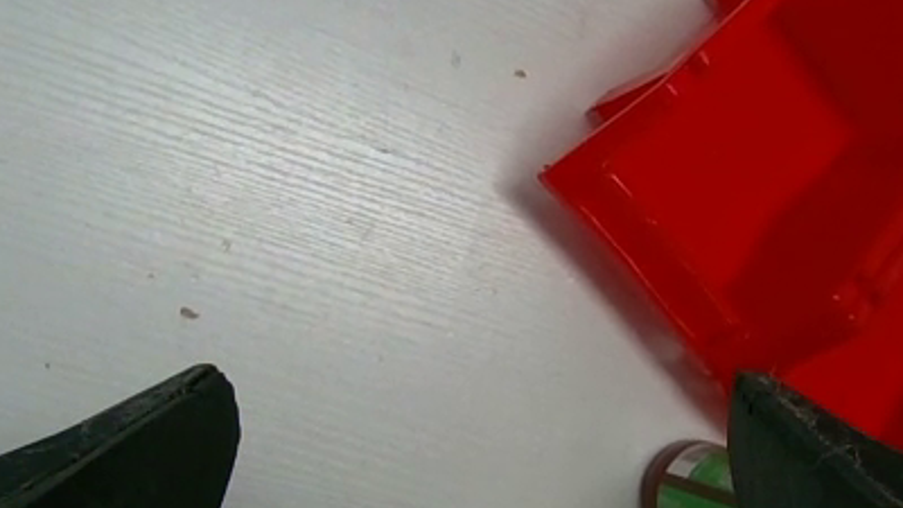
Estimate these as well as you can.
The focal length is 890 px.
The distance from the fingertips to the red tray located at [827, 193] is 0.323 m.
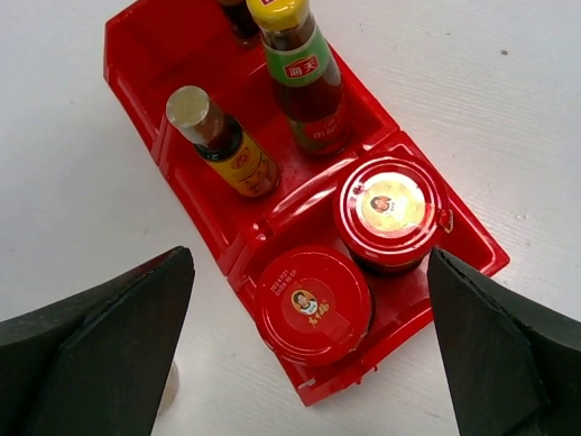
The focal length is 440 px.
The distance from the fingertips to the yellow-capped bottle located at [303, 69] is 0.163 m.
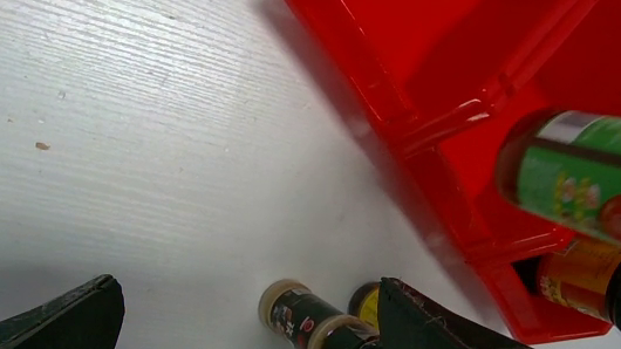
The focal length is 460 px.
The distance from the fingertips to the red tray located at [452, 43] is 0.275 m.
